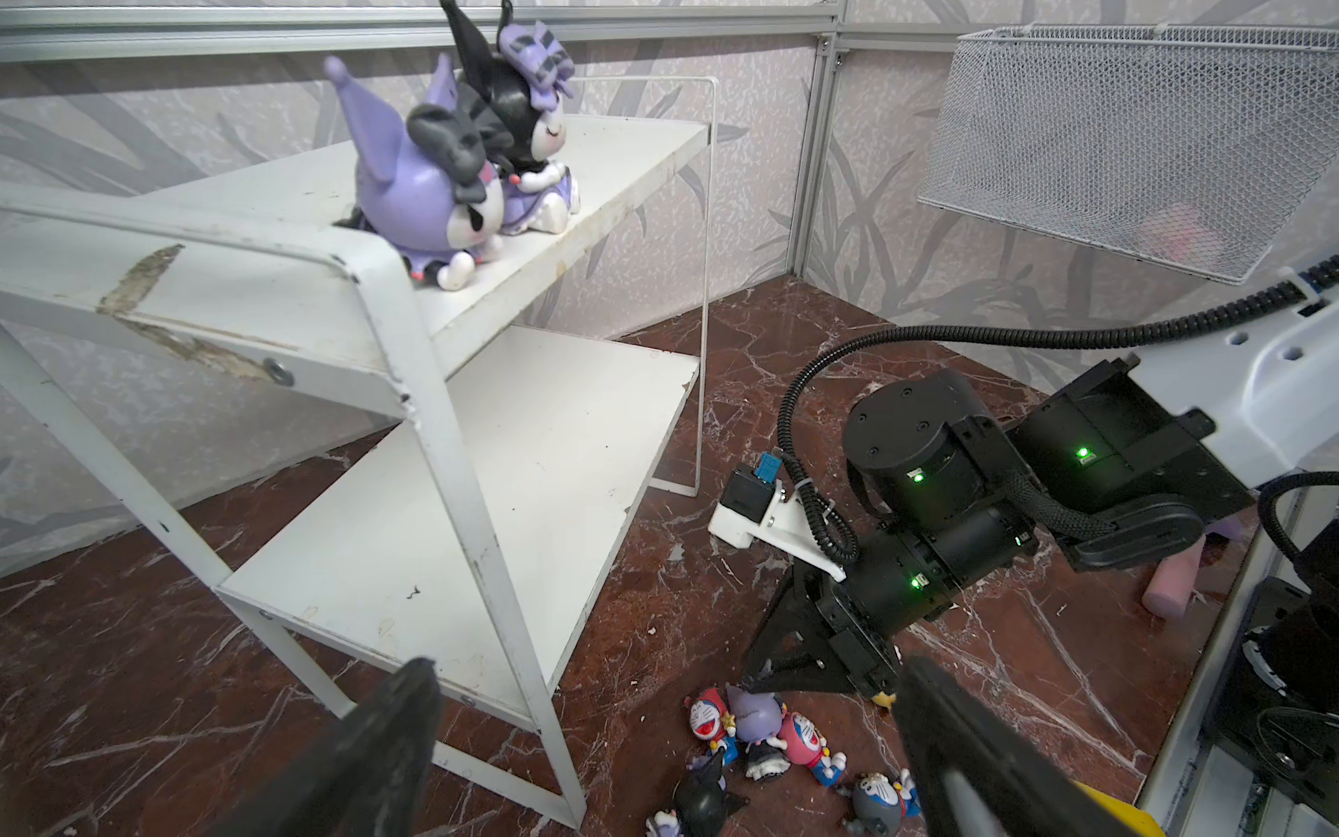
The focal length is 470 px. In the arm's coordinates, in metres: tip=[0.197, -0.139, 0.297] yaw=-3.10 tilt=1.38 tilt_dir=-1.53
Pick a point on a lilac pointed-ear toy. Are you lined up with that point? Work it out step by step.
Lilac pointed-ear toy: pixel (424, 189)
Where the gripper would land if lowered vertically: below the image
Error right in the image ≈ -0.056 m
Error up in the image ≈ 0.075 m
Image right, in the arm's axes = (cos(yaw), sin(yaw)) = (cos(-3.10), sin(-3.10)) = (-0.999, -0.042)
Image up, in the arm's axes = (-sin(yaw), cos(yaw)) = (0.042, -0.999)
Move = error right * image right + error up * image up = -0.056 * (-0.999, -0.042) + 0.075 * (0.042, -0.999) = (0.059, -0.073) m
Goal = tip + move = (0.197, -0.139) + (0.059, -0.073) = (0.256, -0.212) m
Distance to move = sqrt(0.059^2 + (-0.073)^2) = 0.094 m
Lined up (within 0.02 m)? 0.094 >= 0.02, so no
